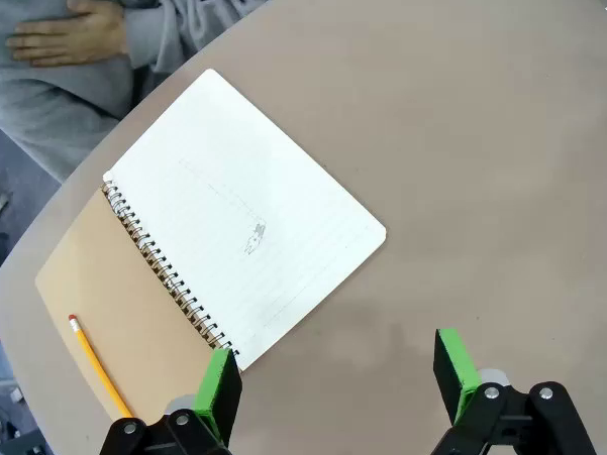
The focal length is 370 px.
| depth at the spiral notebook at x=244, y=213 | 266 mm |
| can see the yellow pencil | Yes |
